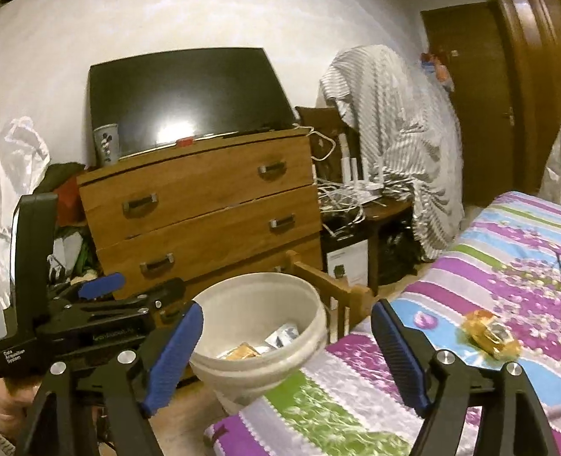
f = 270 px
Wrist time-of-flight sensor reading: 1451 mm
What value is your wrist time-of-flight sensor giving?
1451 mm

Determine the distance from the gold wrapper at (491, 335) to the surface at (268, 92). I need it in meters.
1.186

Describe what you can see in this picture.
A bedroom with a colourful patterned bedspread holding a shiny orange-gold wrapper, a white bin with some litter inside, a wooden chest of drawers with a TV on top, and black gripper parts in the foreground.

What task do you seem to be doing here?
Putting wrappers into the bin

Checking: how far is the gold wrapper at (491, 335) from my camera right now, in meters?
0.251

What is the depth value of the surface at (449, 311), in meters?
0.353

